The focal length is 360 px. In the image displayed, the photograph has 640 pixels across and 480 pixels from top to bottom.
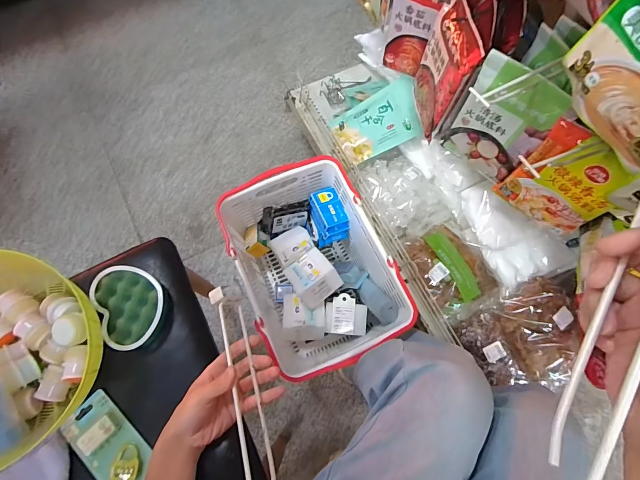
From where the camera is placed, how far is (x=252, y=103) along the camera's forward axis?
3.845 feet

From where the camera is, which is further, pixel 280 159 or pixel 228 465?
pixel 280 159

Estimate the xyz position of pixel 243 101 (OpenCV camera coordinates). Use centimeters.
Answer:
(-24.9, -45.4, 117.6)

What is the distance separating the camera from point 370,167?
2.859 feet

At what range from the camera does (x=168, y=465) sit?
16.82 inches

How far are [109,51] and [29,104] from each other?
0.979ft

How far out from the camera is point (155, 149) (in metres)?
1.11

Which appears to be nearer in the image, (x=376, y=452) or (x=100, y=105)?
(x=376, y=452)

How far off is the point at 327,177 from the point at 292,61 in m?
0.58

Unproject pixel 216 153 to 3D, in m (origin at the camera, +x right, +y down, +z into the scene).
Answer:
(-0.319, -0.268, 1.111)

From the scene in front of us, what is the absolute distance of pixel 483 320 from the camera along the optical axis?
74.5cm

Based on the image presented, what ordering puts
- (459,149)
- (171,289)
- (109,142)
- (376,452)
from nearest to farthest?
(376,452) → (171,289) → (459,149) → (109,142)

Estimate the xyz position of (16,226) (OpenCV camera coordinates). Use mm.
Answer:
(-837, -38, 992)

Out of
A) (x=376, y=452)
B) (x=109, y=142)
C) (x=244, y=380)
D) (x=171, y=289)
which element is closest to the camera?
(x=376, y=452)

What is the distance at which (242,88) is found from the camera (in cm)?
119.5

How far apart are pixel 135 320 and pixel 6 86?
1137 millimetres

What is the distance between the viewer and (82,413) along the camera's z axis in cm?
47.6

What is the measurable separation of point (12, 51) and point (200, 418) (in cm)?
141.7

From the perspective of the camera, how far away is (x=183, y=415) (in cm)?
45.3

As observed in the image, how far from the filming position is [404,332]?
0.72 meters

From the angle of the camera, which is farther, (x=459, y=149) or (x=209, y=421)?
(x=459, y=149)

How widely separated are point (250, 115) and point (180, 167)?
0.28 metres

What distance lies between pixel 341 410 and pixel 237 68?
1.10m
